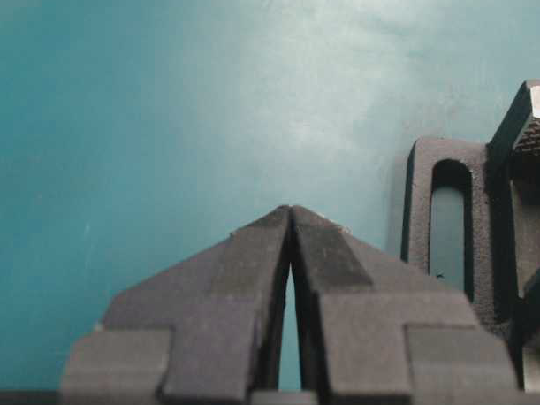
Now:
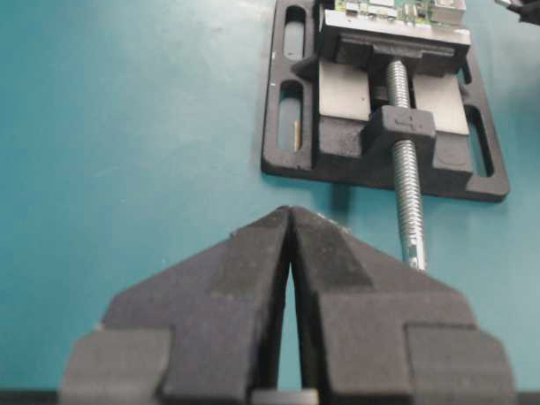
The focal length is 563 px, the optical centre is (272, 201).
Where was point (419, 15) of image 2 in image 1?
out of view
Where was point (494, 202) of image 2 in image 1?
out of view
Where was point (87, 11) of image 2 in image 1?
[59, 170]
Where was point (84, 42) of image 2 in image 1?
[38, 252]
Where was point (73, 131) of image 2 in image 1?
out of view
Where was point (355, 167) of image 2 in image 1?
out of view
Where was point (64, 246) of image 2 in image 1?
out of view
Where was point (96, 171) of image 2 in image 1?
out of view
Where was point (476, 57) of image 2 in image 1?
out of view
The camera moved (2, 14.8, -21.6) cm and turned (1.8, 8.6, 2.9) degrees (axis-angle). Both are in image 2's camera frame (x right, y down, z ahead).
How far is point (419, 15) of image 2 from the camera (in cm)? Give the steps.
Same point in image 1: out of view, so can't triangulate
Depth by eye ~ 39.3 cm
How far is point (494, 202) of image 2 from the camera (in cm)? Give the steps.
Same point in image 1: out of view, so can't triangulate
Depth by eye ~ 37.3 cm
